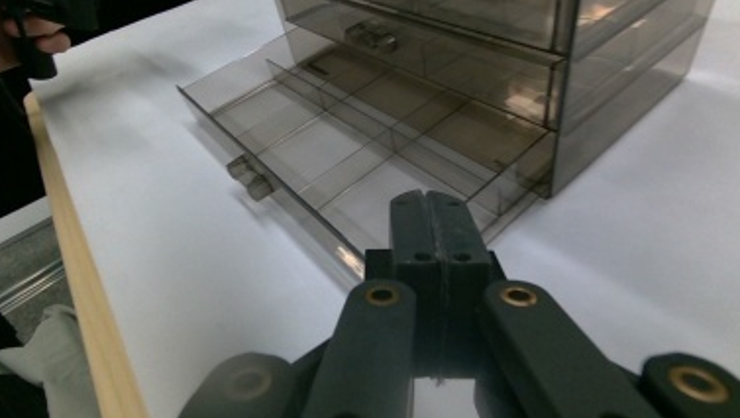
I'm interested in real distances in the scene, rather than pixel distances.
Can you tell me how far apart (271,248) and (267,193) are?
3.0cm

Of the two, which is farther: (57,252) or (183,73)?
(57,252)

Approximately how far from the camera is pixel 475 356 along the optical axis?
78mm

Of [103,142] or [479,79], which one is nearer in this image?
[479,79]

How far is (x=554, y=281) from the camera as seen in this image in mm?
169

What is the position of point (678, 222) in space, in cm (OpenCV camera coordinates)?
(13.0, 0.6, 17.4)

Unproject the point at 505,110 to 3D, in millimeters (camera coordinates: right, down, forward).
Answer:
(60, -43, 184)

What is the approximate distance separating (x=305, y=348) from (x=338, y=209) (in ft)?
0.25

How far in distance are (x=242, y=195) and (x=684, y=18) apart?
0.24 meters

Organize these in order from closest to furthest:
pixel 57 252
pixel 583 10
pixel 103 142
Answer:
pixel 583 10
pixel 103 142
pixel 57 252

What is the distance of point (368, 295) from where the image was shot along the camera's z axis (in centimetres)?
7.2

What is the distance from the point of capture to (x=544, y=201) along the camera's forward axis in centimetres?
19.7

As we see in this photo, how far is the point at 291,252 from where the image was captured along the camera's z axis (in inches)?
8.25

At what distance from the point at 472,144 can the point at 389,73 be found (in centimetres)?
9.7

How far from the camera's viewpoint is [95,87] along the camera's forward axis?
1.308 ft

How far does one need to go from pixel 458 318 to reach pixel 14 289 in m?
1.63

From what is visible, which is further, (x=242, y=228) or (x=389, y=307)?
(x=242, y=228)

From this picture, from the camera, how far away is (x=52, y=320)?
33.2 cm

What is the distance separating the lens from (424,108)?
0.26 metres

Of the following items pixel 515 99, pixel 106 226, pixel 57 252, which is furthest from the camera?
pixel 57 252

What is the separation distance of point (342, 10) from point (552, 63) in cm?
14.0

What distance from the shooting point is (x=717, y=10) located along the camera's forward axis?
276mm

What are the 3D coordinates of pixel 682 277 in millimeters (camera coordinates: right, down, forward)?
(119, 26, 158)
